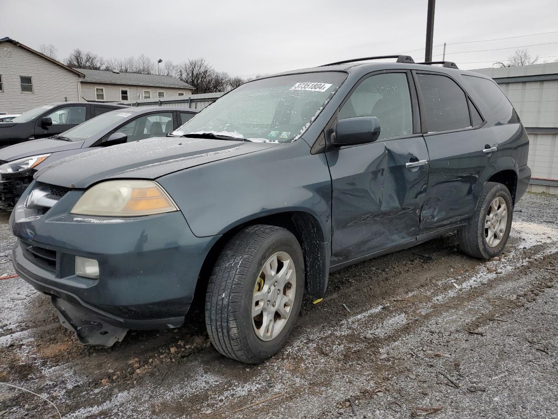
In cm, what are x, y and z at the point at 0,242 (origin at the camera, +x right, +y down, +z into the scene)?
(-322, 38, 482)

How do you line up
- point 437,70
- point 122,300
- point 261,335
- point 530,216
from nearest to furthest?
point 122,300
point 261,335
point 437,70
point 530,216

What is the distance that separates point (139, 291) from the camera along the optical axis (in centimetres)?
199

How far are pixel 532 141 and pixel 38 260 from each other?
928 cm

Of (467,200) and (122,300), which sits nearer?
(122,300)

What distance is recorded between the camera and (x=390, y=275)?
3.82 metres

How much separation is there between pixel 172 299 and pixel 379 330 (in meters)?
1.45

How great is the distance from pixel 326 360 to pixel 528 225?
4530 mm

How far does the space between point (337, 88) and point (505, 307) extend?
2056 mm

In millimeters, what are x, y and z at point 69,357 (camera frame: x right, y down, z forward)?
(-1248, 878, 2480)

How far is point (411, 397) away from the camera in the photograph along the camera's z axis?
6.89 feet

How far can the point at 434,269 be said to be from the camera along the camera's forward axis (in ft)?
13.0

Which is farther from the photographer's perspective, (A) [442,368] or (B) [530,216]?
(B) [530,216]

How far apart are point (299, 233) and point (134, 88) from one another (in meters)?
42.2

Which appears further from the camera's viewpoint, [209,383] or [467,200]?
[467,200]

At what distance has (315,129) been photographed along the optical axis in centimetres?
265

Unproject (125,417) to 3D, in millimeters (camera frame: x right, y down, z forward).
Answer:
(-727, 985, 1973)

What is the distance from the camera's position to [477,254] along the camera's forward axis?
4.07 metres

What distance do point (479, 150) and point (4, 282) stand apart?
4345 millimetres

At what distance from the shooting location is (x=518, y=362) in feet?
7.91

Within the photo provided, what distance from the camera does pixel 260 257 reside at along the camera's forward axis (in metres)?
2.21

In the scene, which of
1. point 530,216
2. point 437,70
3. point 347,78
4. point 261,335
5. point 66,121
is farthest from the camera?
point 66,121

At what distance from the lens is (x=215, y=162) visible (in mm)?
2250
